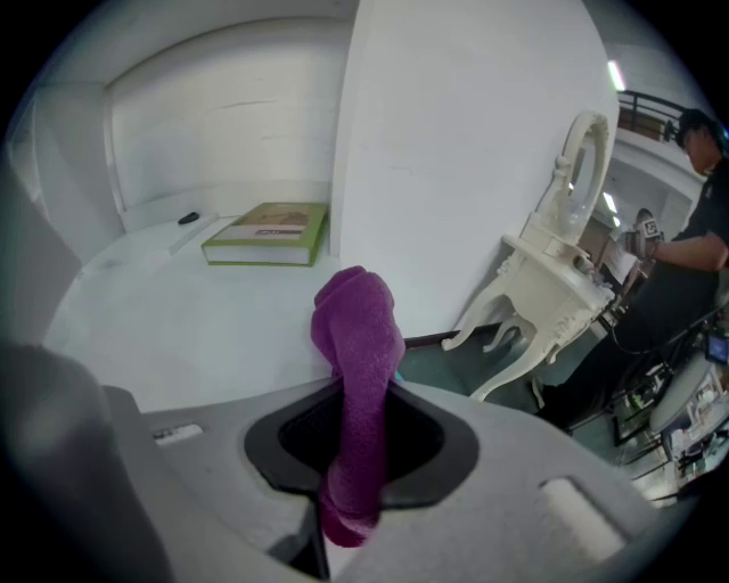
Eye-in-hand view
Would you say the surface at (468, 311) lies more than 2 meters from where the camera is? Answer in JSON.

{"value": false}

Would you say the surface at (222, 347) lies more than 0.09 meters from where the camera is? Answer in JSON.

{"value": true}

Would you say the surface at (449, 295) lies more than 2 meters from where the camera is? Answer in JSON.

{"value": false}

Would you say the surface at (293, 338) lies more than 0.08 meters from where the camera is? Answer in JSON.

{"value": true}

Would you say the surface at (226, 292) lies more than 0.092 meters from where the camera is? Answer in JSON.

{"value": true}

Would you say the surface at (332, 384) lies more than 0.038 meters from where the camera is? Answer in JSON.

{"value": true}

